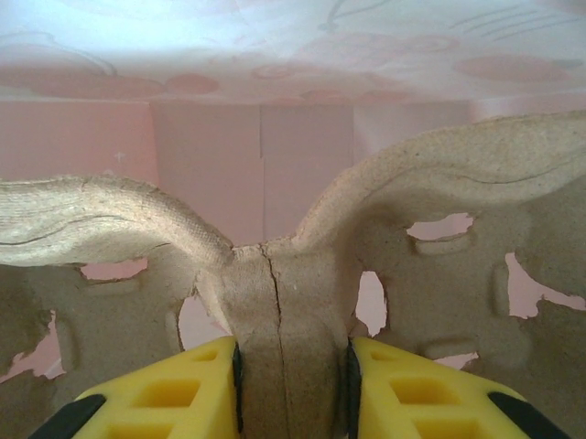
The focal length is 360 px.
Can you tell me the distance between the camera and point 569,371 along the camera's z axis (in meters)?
0.12

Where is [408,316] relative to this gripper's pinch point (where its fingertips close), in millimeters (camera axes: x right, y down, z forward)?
(36, -5, 18)

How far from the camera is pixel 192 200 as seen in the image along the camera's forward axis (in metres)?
0.26

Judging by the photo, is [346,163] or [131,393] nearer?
[131,393]

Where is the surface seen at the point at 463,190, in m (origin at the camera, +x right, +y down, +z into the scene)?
(0.043, -0.007, 0.087)

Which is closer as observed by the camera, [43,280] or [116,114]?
[43,280]

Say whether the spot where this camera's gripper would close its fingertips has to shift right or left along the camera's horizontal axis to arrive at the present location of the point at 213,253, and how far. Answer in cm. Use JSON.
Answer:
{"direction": "left", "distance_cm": 1.8}

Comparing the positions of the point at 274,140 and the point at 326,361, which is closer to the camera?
the point at 326,361

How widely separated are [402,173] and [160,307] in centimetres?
8.2

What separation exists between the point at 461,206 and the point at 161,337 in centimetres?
9.7

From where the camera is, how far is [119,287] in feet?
0.36

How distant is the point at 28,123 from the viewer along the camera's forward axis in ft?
0.81

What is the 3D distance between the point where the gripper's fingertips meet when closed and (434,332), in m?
0.05

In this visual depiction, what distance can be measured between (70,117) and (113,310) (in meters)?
0.19

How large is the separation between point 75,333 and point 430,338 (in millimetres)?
113

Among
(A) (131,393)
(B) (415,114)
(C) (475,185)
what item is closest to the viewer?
(A) (131,393)

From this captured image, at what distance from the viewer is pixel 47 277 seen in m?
0.11

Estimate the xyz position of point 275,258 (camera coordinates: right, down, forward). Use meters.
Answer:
(-0.003, 0.008, 0.080)

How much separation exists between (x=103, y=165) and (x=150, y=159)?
0.114 feet

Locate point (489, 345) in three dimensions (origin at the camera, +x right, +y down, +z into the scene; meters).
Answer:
(0.065, 0.040, 0.115)

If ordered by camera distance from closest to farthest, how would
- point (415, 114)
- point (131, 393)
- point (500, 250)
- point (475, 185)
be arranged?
point (131, 393)
point (475, 185)
point (500, 250)
point (415, 114)

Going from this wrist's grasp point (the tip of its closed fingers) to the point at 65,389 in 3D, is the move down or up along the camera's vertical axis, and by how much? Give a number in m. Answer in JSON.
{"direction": "down", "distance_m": 0.021}

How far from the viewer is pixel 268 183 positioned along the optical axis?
0.824 ft

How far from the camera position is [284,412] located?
0.08 metres

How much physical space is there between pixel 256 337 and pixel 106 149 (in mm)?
222

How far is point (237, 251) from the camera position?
0.08 meters

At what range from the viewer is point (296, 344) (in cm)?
8.0
